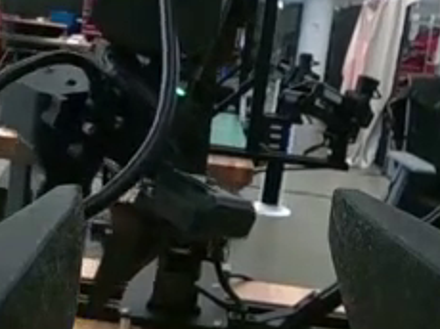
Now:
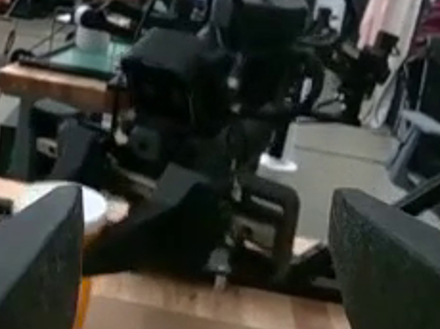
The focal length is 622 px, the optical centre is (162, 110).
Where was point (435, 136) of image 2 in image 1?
[423, 174]
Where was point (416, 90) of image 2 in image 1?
[401, 130]
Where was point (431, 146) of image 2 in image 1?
[419, 185]
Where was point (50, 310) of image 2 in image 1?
on the gripper
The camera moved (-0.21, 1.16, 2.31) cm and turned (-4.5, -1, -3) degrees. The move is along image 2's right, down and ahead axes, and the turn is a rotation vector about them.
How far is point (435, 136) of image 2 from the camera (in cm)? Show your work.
In image 1: (423, 174)
Lens distortion: small
Corrected for the turn = (423, 174) rotated by (4.5, 1, 3) degrees = (432, 139)
Disparity in x = 432 - 435 = -3 px, too small to triangulate
Estimated depth ≈ 253.9 cm
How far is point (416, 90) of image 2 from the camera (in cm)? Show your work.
In image 1: (401, 130)
Lens distortion: small
Corrected for the turn = (401, 130) rotated by (4.5, 1, 3) degrees = (413, 94)
Disparity in y = 94 - 90 = 4 px, too small to triangulate
Estimated depth ≈ 271.4 cm
